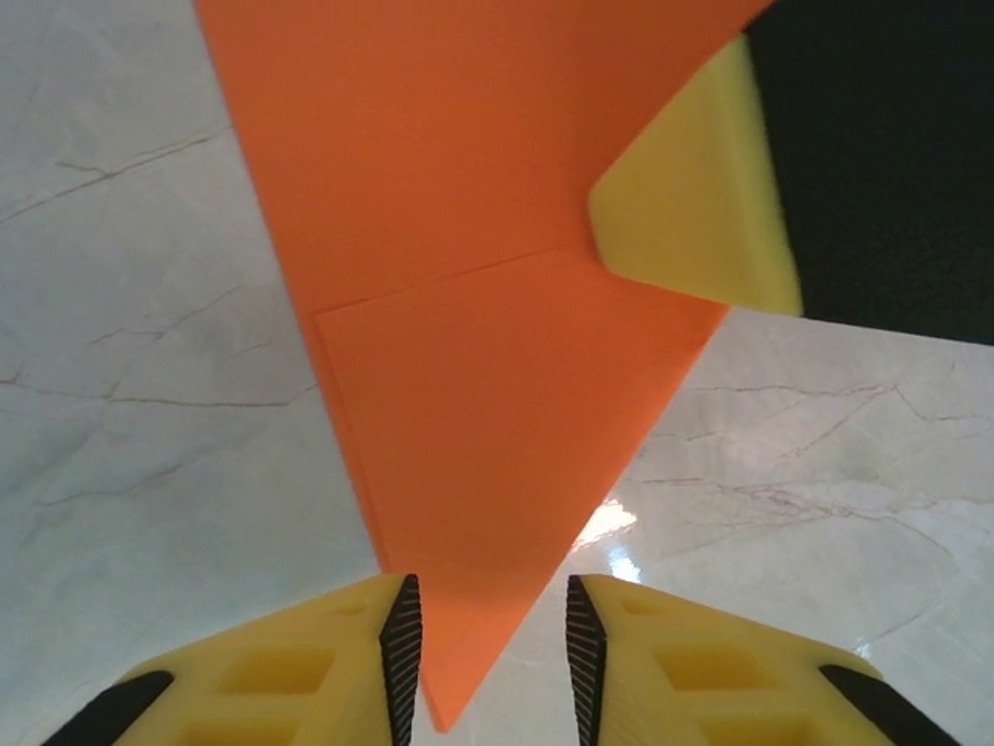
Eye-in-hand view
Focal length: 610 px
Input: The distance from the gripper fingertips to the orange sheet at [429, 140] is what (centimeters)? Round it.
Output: Approximately 9 centimetres
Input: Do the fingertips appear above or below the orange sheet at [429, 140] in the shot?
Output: Below
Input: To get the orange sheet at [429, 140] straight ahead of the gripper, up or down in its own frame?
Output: Up
